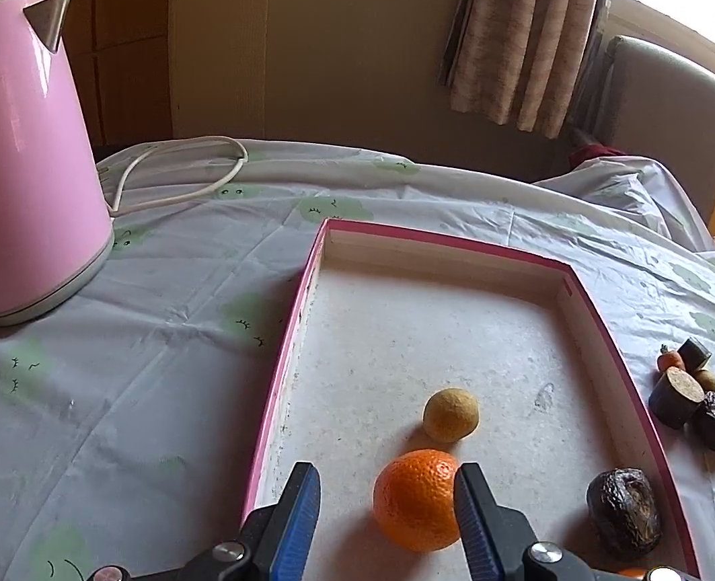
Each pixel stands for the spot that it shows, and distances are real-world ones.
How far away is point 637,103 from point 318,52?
3.140 feet

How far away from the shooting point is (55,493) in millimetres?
141

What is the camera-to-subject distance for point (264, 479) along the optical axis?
14.6cm

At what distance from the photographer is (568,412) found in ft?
0.672

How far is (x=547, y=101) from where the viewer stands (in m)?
0.926

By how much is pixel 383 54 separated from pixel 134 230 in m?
1.098

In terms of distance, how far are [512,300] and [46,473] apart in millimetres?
311

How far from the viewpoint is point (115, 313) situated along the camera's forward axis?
0.246 m

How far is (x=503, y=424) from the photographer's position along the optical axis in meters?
0.195

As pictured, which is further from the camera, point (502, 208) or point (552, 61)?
point (552, 61)

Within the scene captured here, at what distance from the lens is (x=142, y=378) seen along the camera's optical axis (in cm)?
20.3

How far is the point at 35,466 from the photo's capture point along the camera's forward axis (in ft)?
0.491

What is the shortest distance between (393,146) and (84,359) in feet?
4.088

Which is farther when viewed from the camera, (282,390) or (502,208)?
(502,208)

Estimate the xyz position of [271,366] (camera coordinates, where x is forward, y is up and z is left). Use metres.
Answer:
(0.215, -0.040, 0.046)

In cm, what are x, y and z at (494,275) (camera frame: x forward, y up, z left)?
(29.0, 1.3, -9.9)

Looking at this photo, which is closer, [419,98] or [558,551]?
[558,551]

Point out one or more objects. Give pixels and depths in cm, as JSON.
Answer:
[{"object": "pink-rimmed tray", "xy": [554, 364], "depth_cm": 23.6}]
